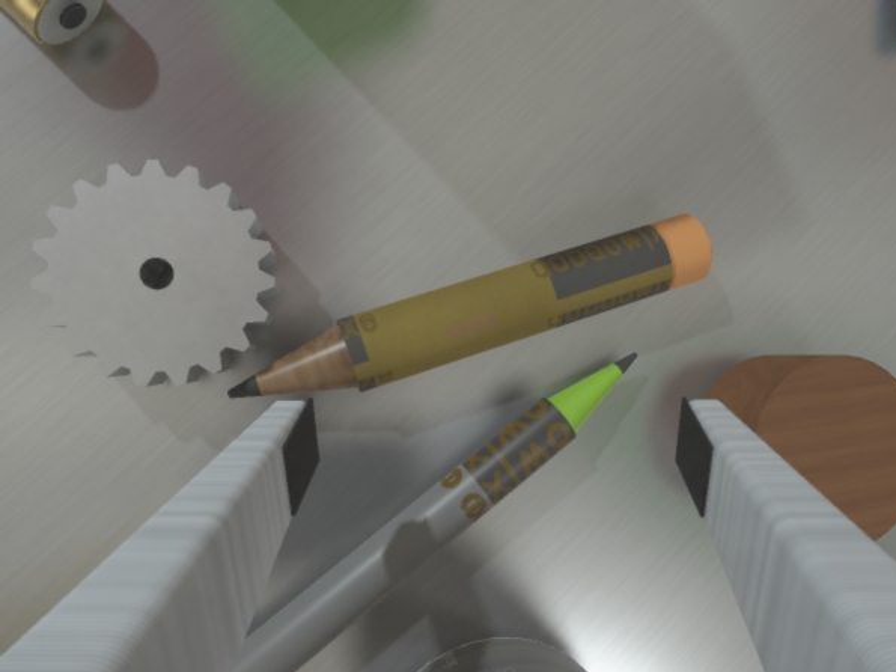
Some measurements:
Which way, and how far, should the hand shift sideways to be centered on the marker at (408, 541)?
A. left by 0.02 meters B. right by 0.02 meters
A
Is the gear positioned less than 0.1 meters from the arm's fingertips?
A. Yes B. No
A
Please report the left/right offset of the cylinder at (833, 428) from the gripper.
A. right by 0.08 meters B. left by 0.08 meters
A
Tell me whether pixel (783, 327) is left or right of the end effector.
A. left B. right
B
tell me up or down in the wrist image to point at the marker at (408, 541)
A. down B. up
A
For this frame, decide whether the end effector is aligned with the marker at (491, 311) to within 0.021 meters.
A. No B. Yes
B
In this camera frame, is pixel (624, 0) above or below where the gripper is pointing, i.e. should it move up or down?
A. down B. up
B
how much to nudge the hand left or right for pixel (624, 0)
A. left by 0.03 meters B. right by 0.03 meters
B
